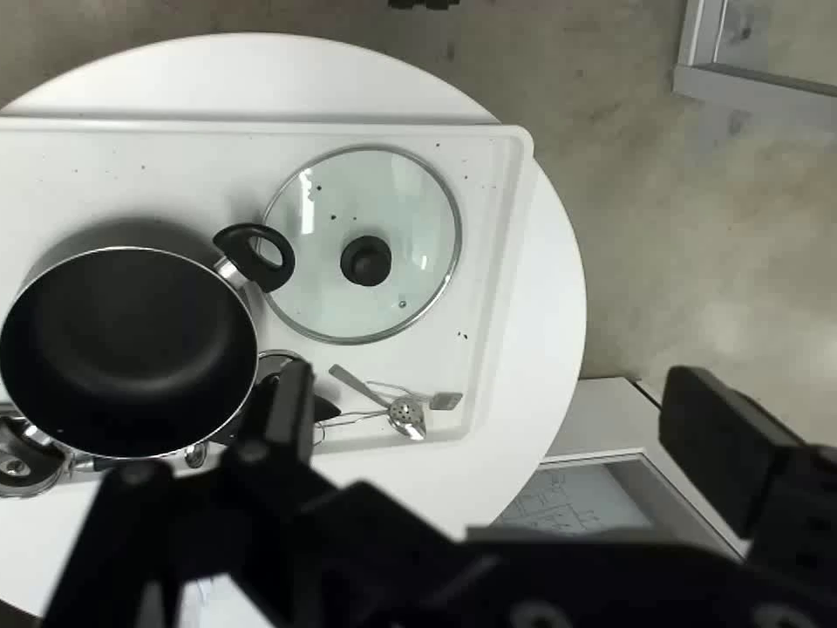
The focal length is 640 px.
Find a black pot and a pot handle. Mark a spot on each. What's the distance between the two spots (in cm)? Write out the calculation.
Black pot: pixel (128, 350), depth ≈ 74.3 cm
Pot handle: pixel (255, 257), depth ≈ 60.7 cm
Offset across the image ≈ 19.5 cm
Depth offset = 74.3 - 60.7 = 13.6 cm
Total distance = √(offset across the image² + depth offset²) = √(19.5² + 13.6²) = 23.8 cm
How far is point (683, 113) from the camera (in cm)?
157.6
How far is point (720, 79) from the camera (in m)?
1.399
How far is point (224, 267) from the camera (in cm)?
62.1
